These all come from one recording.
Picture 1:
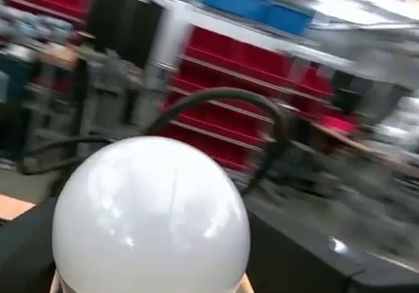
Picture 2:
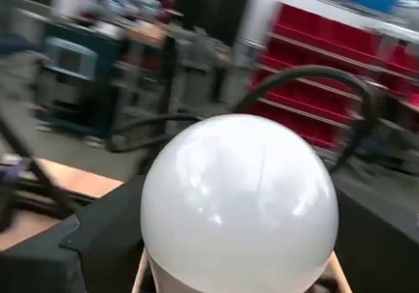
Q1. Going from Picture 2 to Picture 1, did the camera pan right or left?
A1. right

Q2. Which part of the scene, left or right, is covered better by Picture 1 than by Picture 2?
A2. right

